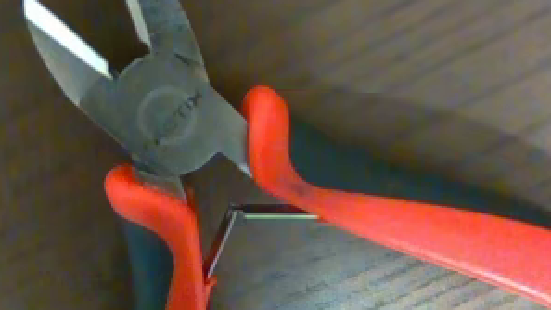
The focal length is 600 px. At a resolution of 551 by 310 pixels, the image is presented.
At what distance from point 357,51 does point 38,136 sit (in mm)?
46

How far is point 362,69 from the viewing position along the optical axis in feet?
0.289

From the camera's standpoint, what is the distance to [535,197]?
0.100 m

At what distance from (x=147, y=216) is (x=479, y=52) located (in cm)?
5.1

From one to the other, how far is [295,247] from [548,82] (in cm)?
4.2

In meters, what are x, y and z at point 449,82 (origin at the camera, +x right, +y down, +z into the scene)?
(0.024, -0.010, 0.091)

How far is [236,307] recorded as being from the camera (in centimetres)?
9.4

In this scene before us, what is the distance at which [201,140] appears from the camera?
0.273 ft

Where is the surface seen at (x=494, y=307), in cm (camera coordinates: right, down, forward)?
(3.4, 2.5, 10.4)

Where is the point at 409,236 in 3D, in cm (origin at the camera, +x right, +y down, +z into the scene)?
(1.8, 1.2, 9.1)

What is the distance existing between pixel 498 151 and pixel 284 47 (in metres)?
0.036

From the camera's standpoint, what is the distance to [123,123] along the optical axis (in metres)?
0.081

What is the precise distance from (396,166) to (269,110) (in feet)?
0.071

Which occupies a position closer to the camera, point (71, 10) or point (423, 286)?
point (71, 10)

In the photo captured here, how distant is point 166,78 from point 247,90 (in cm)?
1.2

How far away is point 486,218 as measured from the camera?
9.4 cm

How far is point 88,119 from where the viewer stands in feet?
0.265

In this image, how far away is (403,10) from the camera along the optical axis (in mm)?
87

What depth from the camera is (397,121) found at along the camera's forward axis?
91 mm
